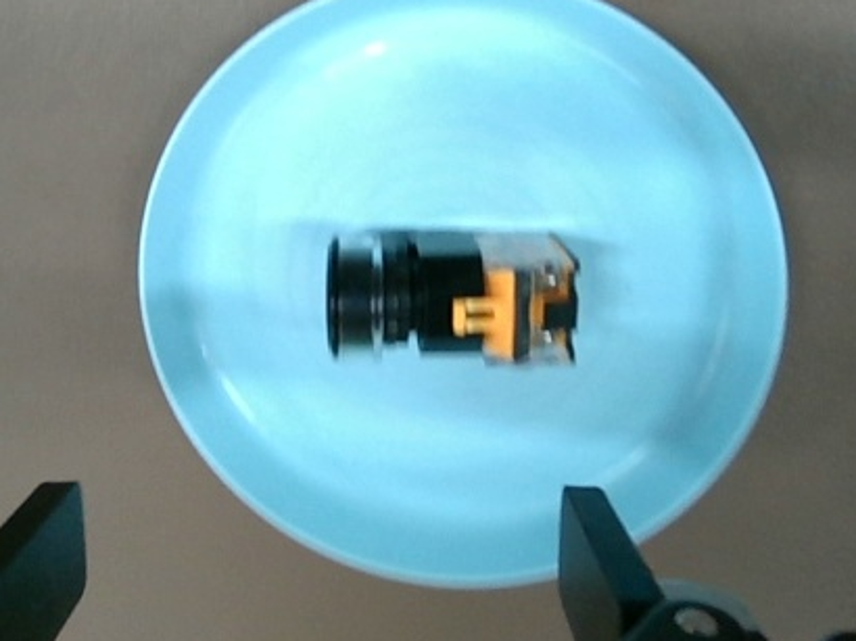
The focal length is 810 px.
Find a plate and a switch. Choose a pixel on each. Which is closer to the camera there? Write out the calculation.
Plate: at (326, 90), depth ≈ 23.6 cm
Switch: at (454, 301), depth ≈ 21.1 cm
Compare the depths: 21.1 < 23.6
Closer to the camera: switch
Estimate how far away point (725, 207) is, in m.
0.223
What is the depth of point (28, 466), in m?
0.289
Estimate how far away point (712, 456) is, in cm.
23.6
